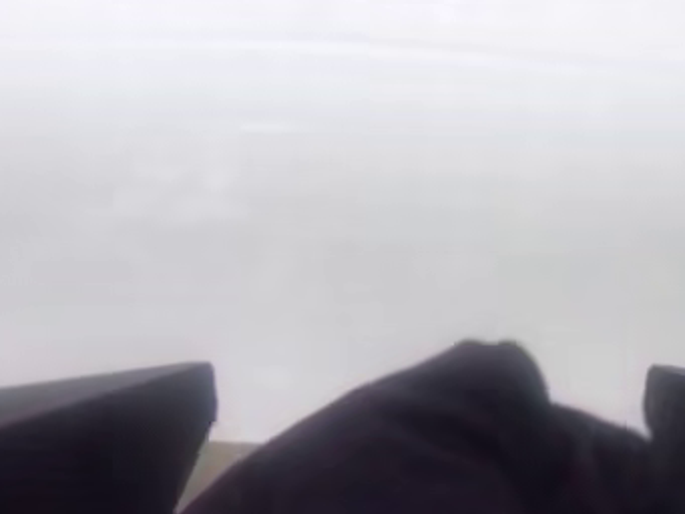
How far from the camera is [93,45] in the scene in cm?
40.5

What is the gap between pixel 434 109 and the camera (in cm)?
42.2

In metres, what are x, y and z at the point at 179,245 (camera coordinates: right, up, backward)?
(-0.113, 0.007, -0.469)

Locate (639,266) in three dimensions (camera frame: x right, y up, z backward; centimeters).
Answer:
(21.7, -0.9, -47.3)

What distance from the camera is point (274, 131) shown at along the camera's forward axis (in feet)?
1.413

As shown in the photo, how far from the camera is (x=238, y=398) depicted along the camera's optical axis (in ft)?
1.724

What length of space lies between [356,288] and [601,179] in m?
0.185

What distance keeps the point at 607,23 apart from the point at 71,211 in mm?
380

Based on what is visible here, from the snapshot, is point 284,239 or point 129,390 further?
point 284,239

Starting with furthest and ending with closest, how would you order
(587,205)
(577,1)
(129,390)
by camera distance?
(587,205), (577,1), (129,390)

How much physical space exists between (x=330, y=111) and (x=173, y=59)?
10.5cm

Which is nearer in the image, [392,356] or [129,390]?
[129,390]

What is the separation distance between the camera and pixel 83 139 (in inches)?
17.11

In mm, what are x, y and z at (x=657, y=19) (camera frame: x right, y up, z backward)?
(199, 151, -388)

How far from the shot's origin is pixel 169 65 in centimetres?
41.1

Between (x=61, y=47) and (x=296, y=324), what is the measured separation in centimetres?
25.0

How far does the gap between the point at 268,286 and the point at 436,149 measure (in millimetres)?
150

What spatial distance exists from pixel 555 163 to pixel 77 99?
0.319 m

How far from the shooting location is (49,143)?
0.436 metres

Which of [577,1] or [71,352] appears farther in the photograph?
[71,352]

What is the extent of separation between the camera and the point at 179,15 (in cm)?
39.6

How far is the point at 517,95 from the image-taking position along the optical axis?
0.417 m

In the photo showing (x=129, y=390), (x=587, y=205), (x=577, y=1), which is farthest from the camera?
(x=587, y=205)
